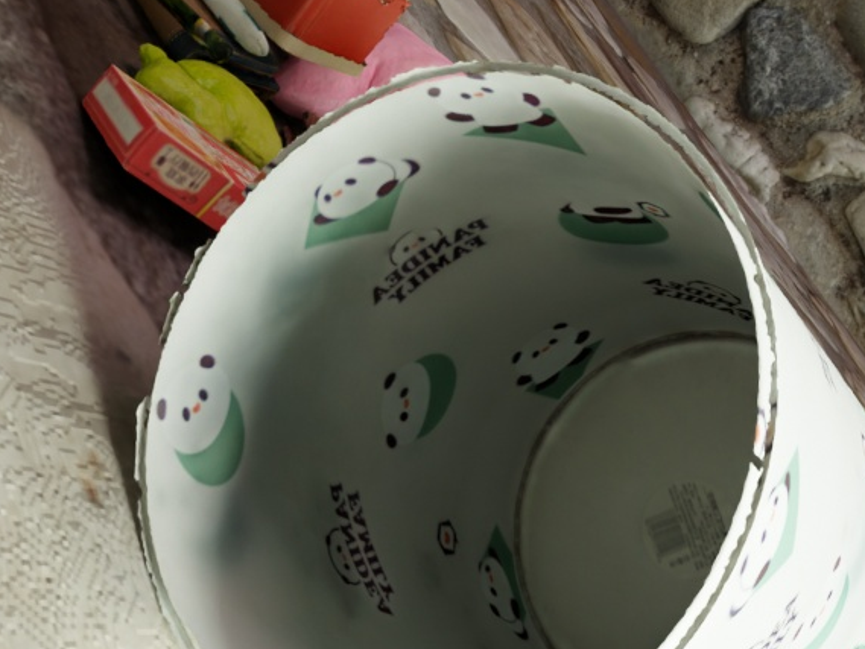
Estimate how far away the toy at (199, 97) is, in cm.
74.5
